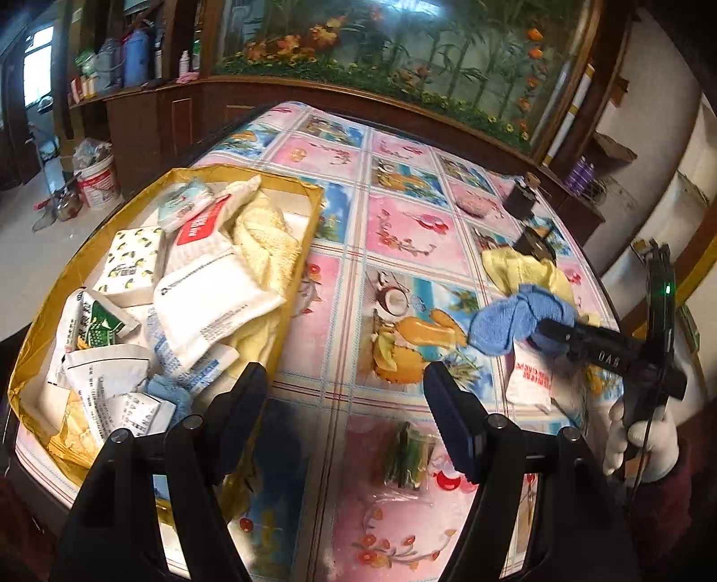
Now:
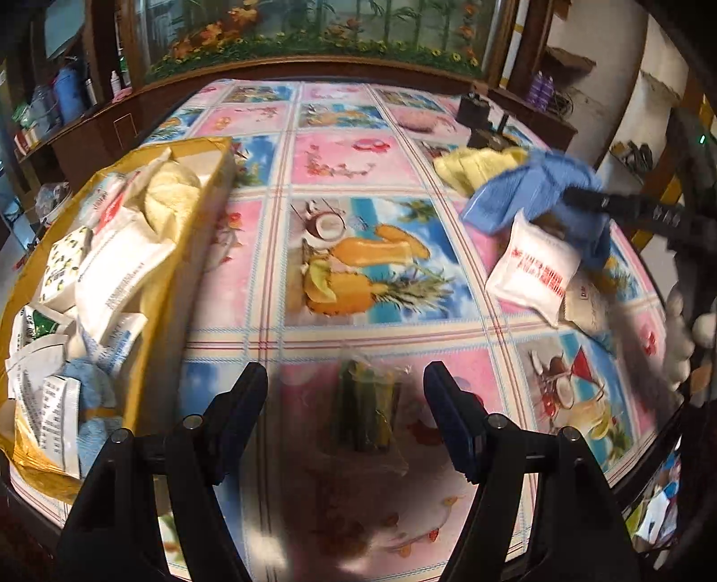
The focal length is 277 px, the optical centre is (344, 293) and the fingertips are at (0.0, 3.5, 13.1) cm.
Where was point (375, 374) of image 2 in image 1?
[419, 434]
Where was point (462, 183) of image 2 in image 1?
[502, 280]
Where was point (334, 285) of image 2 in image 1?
[396, 357]
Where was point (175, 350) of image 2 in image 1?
[268, 390]
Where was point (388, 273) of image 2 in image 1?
[436, 354]
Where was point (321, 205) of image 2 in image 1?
[390, 278]
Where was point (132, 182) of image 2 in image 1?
[224, 205]
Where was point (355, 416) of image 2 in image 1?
[401, 462]
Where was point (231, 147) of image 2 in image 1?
[322, 201]
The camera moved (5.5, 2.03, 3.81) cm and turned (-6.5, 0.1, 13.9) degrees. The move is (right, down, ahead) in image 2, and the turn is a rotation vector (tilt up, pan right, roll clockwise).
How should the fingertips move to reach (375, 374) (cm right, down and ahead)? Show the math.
In image 1: (419, 434)
Lens distortion: too large to triangulate
Depth ~ 14.2 cm
Right of the camera = (x - centre x) * depth / focal length = (375 - 344) * 14.2 / 277 = 1.6 cm
Down from the camera = (y - centre y) * depth / focal length = (374 - 293) * 14.2 / 277 = 4.2 cm
Offset = (right, down, depth) - fingertips = (1.6, 4.2, 14.2) - (0.0, 3.5, 13.1) = (1.6, 0.7, 1.1) cm
Would closing now pinch that exact spot? maybe
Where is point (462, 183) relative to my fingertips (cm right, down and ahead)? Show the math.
In image 1: (502, 280)
Lens distortion: too large to triangulate
Depth ~ 24.9 cm
Right of the camera ~ 12.0 cm
Down from the camera ~ -11.3 cm
Offset = (right, down, depth) - fingertips = (12.0, -11.3, 24.9) - (0.0, 3.5, 13.1) = (12.0, -14.8, 11.8) cm
Would closing now pinch that exact spot? no
